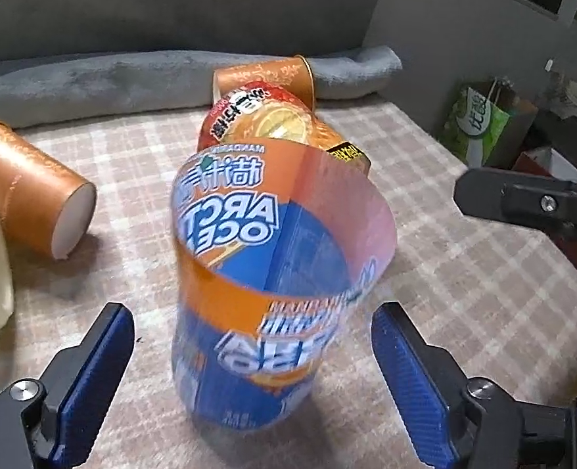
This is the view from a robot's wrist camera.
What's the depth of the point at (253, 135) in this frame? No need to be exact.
It's roughly 24 cm from the lens.
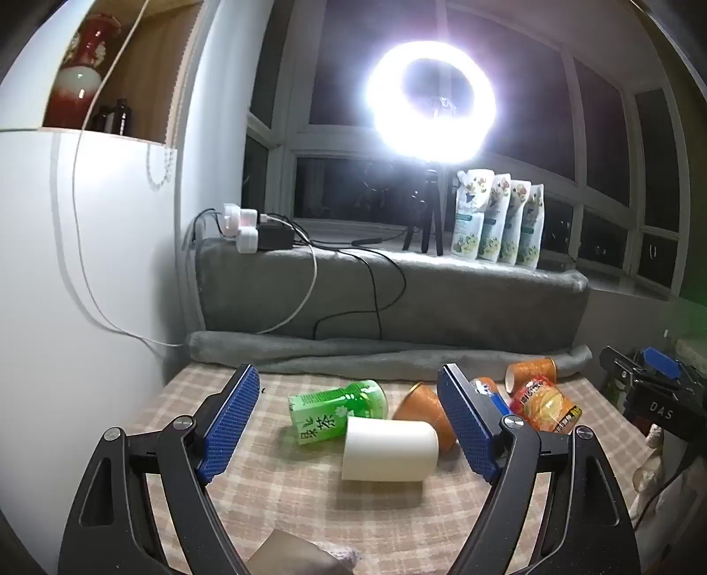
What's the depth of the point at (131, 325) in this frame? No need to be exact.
It's roughly 33 cm from the lens.
